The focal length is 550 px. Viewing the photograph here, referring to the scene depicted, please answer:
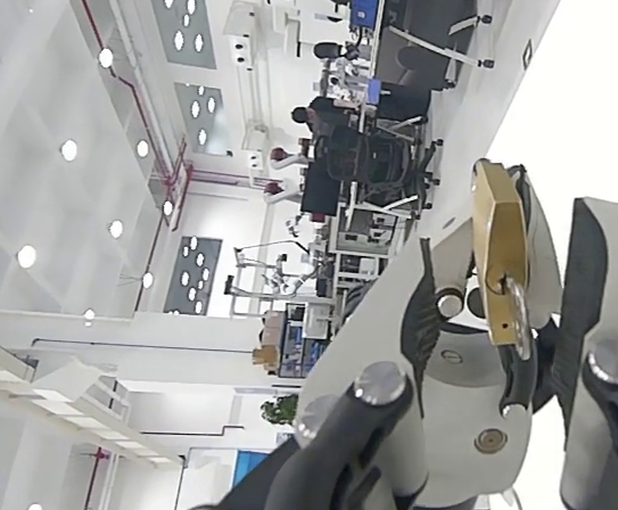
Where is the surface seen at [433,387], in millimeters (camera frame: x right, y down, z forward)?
(42, 45, 183)

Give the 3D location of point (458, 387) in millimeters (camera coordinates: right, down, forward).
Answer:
(51, 45, 181)

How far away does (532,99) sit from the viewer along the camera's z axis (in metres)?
0.435

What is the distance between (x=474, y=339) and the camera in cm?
18.1

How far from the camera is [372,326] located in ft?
0.358

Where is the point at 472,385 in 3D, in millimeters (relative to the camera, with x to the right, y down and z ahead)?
(56, 45, 180)

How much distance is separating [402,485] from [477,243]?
84 millimetres

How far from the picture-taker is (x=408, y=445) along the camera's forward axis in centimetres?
8.8

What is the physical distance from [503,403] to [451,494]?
0.140 feet

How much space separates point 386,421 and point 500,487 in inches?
5.64

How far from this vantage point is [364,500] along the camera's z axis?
80 mm

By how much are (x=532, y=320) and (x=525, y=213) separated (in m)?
0.033

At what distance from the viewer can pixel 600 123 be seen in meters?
0.309

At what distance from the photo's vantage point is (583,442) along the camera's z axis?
0.262 ft

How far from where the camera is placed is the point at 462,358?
182 millimetres

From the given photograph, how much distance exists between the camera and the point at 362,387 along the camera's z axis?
89 millimetres
